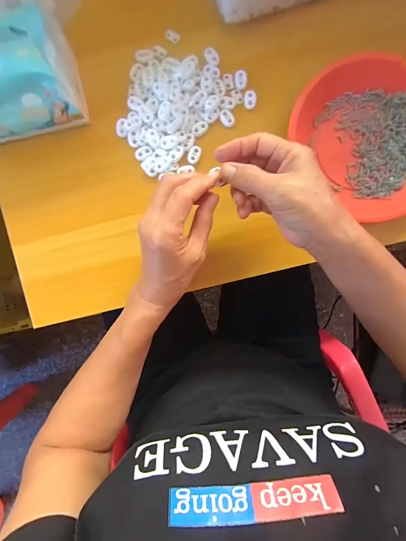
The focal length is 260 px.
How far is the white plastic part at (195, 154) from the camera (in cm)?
33.6
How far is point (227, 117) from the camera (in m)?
0.33
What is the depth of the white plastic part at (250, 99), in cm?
33.7
